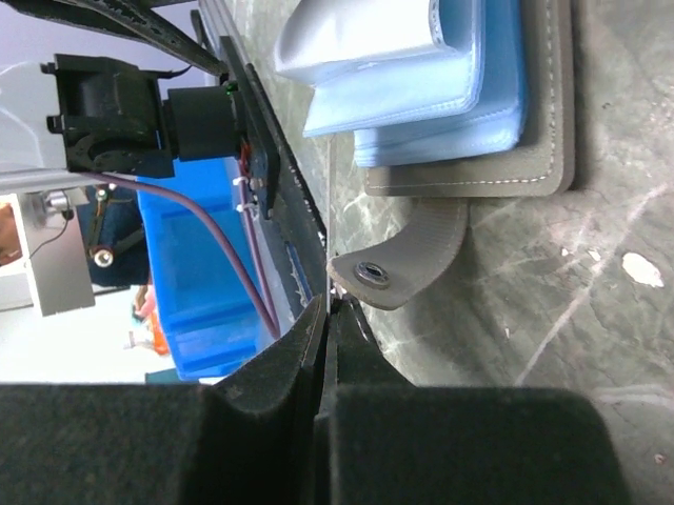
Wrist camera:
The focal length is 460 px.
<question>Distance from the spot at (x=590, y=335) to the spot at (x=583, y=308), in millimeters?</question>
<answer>6 millimeters</answer>
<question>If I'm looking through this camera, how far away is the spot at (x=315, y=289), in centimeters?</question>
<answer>31.1 centimeters</answer>
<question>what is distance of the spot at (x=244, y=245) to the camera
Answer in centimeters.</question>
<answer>55.6 centimeters</answer>
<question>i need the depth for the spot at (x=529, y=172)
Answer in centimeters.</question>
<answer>9.9 centimeters</answer>
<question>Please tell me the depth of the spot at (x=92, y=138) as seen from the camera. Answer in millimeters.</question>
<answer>335 millimeters</answer>
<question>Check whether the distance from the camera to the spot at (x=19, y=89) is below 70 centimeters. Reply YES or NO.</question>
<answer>YES</answer>
